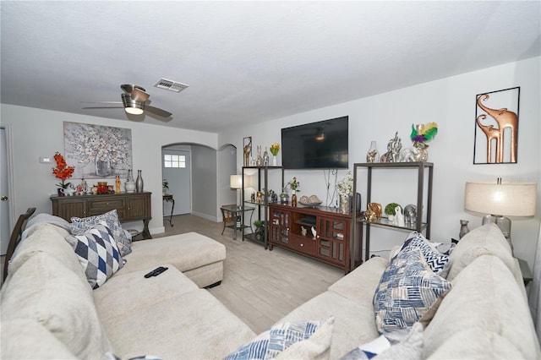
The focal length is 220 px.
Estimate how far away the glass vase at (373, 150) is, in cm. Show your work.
Opposite edges: (373, 140), (372, 162)
Real span ≈ 28.8 cm
Span in pixels = √((373 − 372)² + (162 − 140)²) = 22 px
Distance from the camera = focal length × real span ÷ span in pixels = 220 × 28.8 ÷ 22 = 288.0 cm
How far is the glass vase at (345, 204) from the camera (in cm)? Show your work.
Opposite edges: (345, 194), (344, 214)
Real span ≈ 27.8 cm
Span in pixels = √((345 − 344)² + (214 − 194)²) = 20 px
Distance from the camera = focal length × real span ÷ span in pixels = 220 × 27.8 ÷ 20 = 305.8 cm
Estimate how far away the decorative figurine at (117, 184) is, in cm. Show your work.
Opposite edges: (117, 175), (117, 193)
Real span ≈ 35.8 cm
Span in pixels = 193 − 175 = 18 px
Distance from the camera = focal length × real span ÷ span in pixels = 220 × 35.8 ÷ 18 = 437.6 cm
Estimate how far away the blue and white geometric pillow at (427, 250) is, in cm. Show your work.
Opposite edges: (405, 239), (447, 264)
Real span ≈ 33.6 cm
Span in pixels = √((447 − 405)² + (264 − 239)²) = 49 px
Distance from the camera = focal length × real span ÷ span in pixels = 220 × 33.6 ÷ 49 = 150.9 cm
